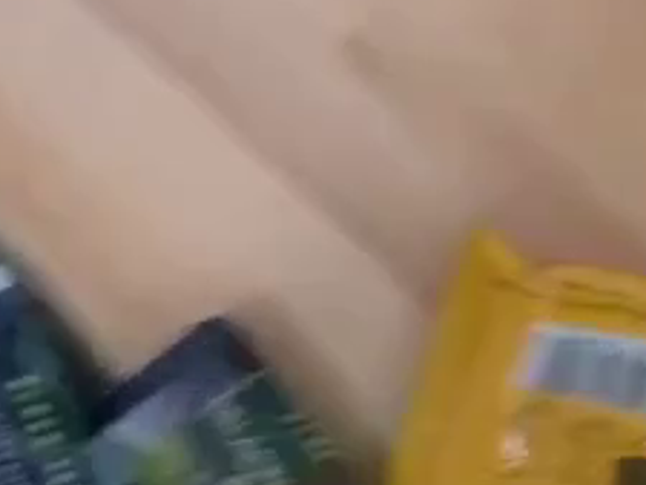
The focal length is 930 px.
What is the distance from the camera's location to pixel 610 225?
0.150 metres

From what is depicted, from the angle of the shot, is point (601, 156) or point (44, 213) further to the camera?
point (44, 213)

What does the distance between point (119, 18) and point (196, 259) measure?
4.3cm

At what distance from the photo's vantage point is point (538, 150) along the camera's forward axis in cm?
15.1

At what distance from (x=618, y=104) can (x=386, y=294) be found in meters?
0.049

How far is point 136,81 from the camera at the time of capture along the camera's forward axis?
166 millimetres

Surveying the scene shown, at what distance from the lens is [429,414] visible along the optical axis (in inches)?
6.10

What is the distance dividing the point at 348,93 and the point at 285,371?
0.050 metres

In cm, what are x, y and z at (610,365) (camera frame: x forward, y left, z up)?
(14.8, -4.7, -2.0)

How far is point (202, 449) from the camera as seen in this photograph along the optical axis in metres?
0.160

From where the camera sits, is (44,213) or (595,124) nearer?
(595,124)

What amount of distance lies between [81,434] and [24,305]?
1.05 inches

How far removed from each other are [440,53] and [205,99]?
1.60 inches

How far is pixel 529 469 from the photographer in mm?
153

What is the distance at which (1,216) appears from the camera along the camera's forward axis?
176 mm

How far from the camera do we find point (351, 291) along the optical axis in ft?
0.530

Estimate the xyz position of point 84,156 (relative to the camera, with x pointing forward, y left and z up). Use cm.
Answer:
(17.0, 4.1, 1.5)

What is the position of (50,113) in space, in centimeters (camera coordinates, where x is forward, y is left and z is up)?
(17.1, 4.7, 2.2)

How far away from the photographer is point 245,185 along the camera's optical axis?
16.4 centimetres

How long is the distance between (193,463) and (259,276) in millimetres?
34
